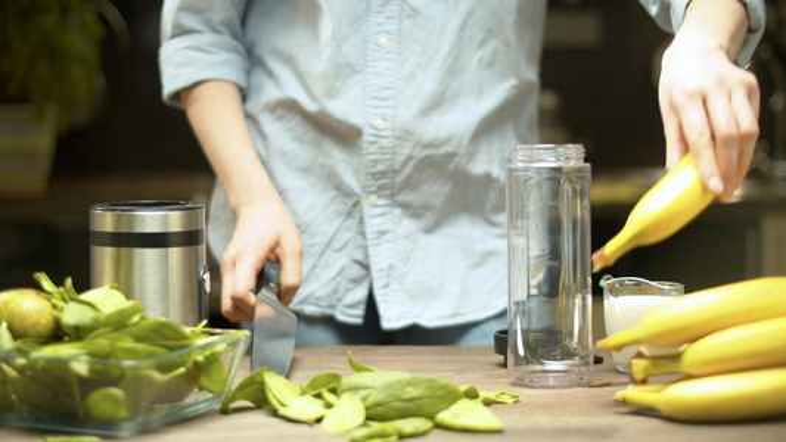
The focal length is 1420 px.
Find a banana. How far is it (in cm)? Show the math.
Pixel: (659, 212)
Edge pixels: (593, 270), (699, 177)
Size in the image = sqrt((699 - 593)^2 + (270 - 177)^2) = 141 px
Actual size ≈ 12.8 cm
Depth = focal length * actual size / size in the image = 1420 * 12.8 / 141 = 128.9 cm
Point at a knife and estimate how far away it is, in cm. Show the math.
Pixel: (272, 324)
Edge pixels: (270, 262), (277, 373)
Size in the image = sqrt((277 - 270)^2 + (373 - 262)^2) = 111 px
Actual size ≈ 11.3 cm
Depth = focal length * actual size / size in the image = 1420 * 11.3 / 111 = 144.6 cm
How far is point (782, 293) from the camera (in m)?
1.27
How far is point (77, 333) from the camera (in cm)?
121.4
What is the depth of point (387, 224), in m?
1.76
